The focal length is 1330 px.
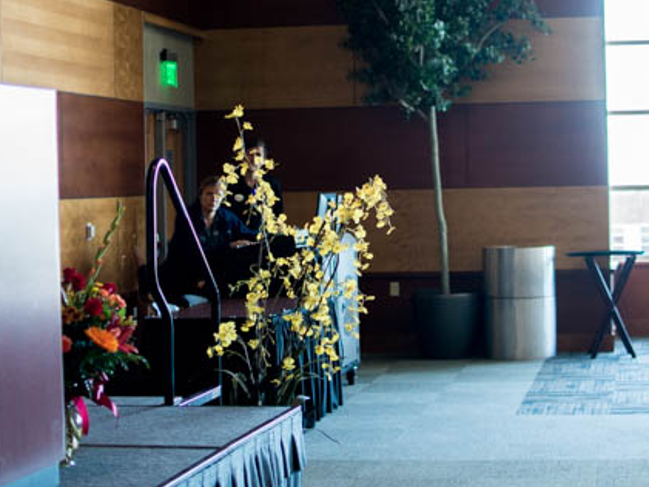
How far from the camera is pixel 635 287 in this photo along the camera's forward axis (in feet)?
39.6

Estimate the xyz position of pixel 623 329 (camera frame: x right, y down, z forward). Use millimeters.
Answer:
(2416, 691, 10736)

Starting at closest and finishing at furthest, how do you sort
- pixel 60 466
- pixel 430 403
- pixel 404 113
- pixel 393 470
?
pixel 60 466 < pixel 393 470 < pixel 430 403 < pixel 404 113

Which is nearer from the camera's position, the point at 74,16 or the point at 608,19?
the point at 74,16

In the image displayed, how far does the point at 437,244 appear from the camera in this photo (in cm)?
1156

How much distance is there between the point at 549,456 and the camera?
258 inches

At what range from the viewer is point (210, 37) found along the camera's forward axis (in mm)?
11675

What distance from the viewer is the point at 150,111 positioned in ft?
34.6

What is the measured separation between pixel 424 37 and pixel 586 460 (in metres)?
4.73

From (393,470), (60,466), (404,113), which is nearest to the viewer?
(60,466)

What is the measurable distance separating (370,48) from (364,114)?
2.56 feet

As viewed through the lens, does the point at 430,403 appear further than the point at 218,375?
Yes

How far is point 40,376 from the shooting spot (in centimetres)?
321

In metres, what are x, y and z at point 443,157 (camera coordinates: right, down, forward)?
(1.03, -0.74, 11.59)

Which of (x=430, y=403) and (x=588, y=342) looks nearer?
(x=430, y=403)

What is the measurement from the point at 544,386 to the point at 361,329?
2.73 m

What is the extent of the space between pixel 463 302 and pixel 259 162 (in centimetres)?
446

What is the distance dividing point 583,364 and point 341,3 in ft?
11.5

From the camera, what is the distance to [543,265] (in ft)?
35.2

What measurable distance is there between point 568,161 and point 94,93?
4277 millimetres

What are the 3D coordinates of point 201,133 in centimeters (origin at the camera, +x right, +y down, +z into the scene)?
(-107, -96, 1161)

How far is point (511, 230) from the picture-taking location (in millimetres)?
11515

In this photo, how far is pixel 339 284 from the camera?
8.16 m
